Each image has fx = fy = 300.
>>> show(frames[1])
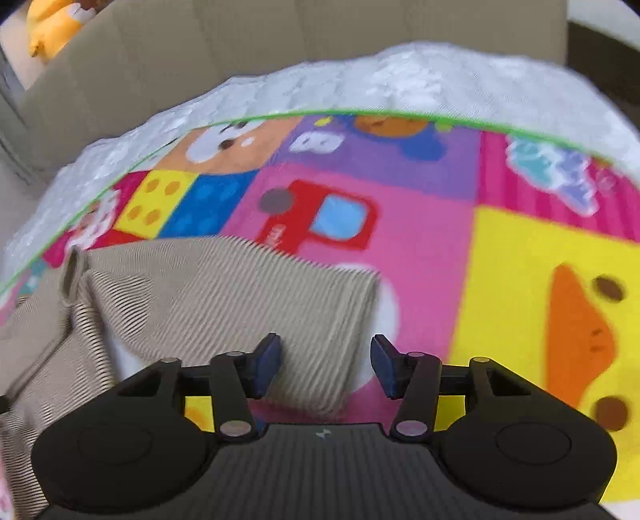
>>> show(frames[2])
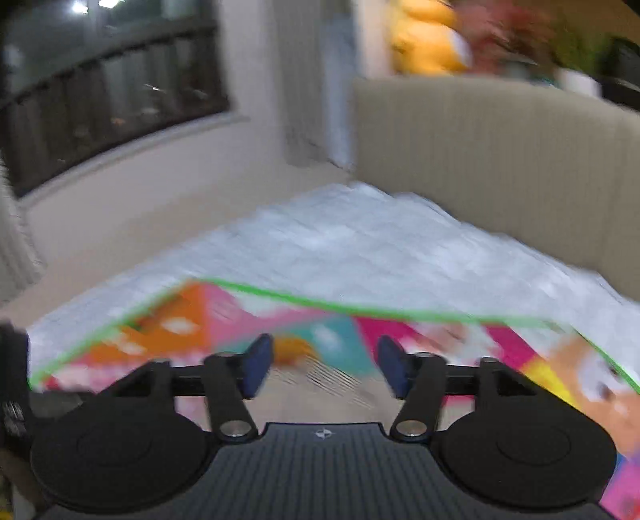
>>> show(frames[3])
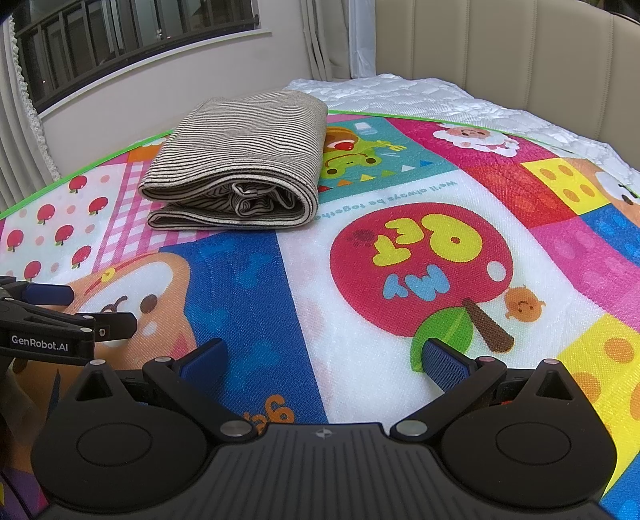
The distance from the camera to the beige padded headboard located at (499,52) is 17.9 inches.
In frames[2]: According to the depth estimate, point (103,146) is 40.7 inches from the camera.
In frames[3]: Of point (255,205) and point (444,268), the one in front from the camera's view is point (444,268).
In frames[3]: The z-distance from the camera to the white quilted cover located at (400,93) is 22.0 inches.
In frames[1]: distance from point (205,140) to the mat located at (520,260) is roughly 15.0 inches
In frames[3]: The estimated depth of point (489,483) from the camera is 1.5 inches.
